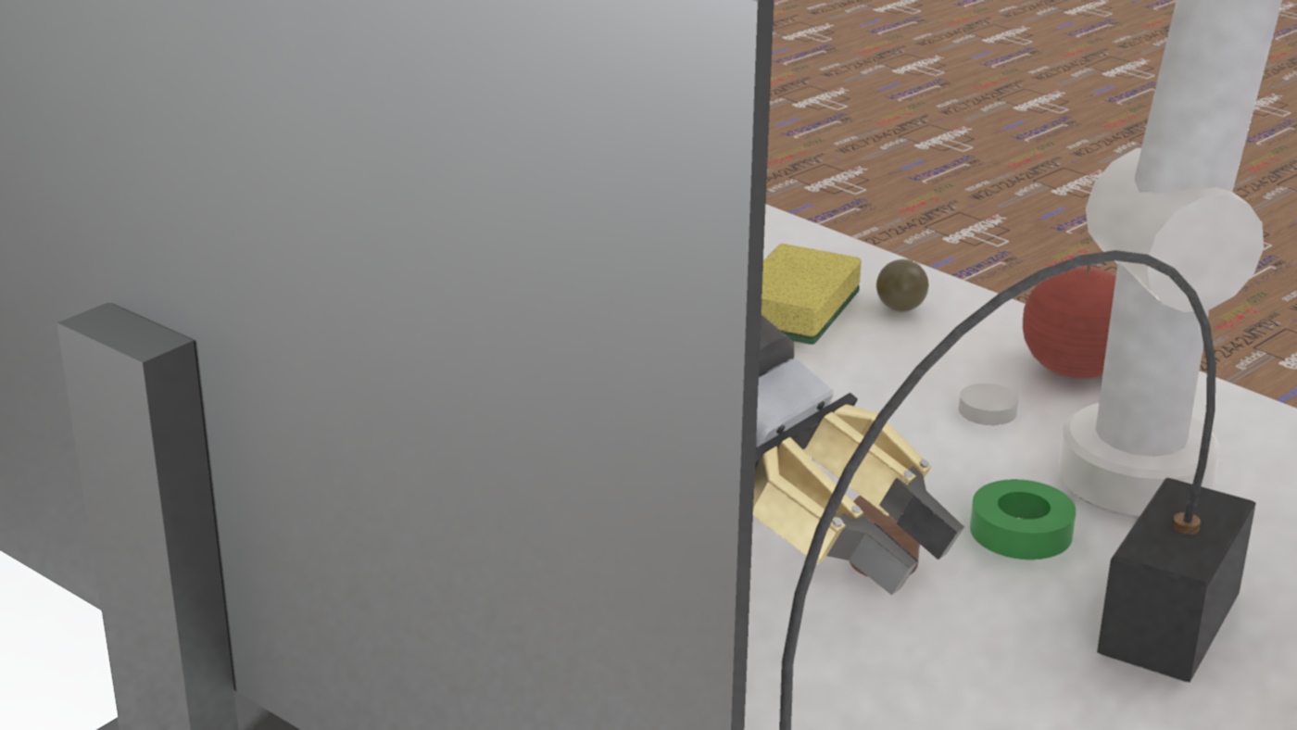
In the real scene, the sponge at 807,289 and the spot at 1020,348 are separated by 161mm, point to point.
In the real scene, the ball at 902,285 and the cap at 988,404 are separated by 159mm, point to point.
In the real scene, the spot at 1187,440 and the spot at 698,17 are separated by 739mm, point to point.
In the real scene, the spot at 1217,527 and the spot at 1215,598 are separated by 40mm, point to point.
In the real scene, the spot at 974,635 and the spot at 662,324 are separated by 528mm, point to point.
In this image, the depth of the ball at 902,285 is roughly 1393mm.
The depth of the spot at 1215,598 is 1015mm.
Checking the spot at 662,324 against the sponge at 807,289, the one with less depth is the spot at 662,324.
